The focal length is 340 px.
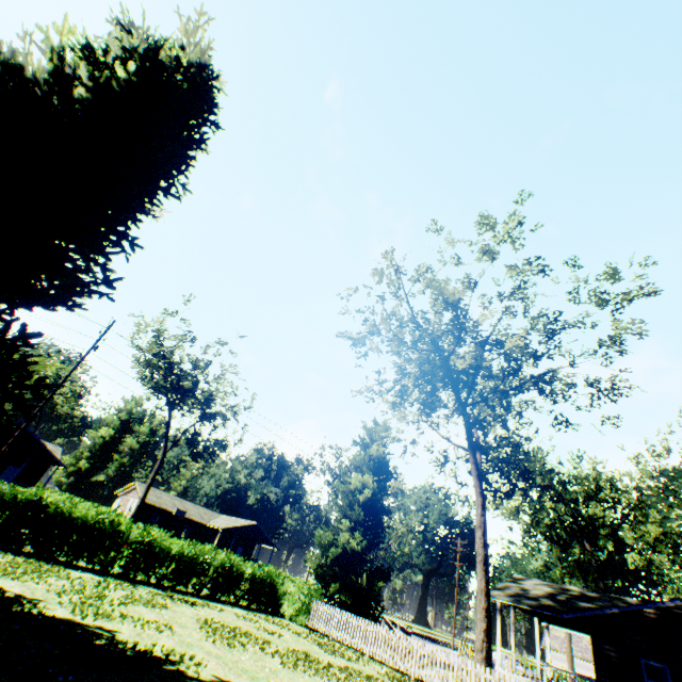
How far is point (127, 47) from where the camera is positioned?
1205 centimetres

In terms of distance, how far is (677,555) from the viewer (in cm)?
3045

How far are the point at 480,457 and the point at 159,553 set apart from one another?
18.5 m

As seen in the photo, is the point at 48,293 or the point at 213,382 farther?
the point at 213,382

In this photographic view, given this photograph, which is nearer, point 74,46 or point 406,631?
point 74,46

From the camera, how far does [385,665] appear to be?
16141 millimetres

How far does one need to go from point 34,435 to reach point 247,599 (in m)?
27.9

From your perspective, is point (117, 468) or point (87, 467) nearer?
point (87, 467)

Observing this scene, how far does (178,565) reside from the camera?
18.2 m

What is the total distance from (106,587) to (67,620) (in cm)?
496

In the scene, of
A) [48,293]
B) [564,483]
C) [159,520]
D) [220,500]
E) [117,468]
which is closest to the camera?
[48,293]

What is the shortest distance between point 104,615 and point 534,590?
25.7 m

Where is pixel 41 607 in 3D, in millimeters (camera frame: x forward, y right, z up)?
(8086, -7113, -6330)

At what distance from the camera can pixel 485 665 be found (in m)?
14.7

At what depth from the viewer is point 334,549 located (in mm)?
25297

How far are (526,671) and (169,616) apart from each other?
1382 inches

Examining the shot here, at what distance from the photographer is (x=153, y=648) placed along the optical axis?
26.6ft

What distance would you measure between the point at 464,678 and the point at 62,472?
8097 centimetres

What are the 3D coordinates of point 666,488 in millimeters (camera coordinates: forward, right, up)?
(26984, 25762, -11679)

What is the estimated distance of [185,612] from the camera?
519 inches

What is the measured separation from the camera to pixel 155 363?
35875 millimetres

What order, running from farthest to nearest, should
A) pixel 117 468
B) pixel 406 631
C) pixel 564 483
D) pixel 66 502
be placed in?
1. pixel 117 468
2. pixel 564 483
3. pixel 406 631
4. pixel 66 502

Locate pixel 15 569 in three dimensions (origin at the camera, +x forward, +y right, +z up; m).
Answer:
(10.91, -10.42, -7.32)
